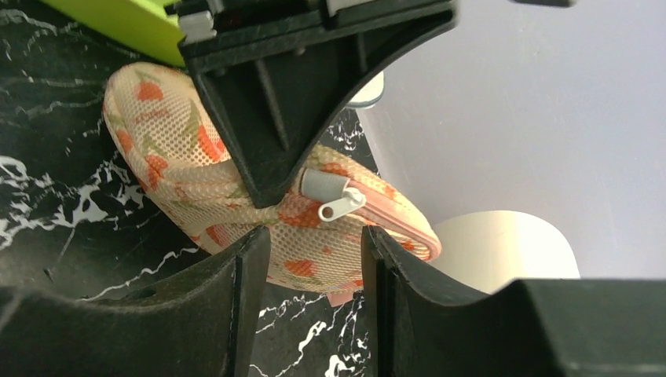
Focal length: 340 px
What is the current distance between the fingertips and the bag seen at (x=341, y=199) (cm)? Digits only. 1.8
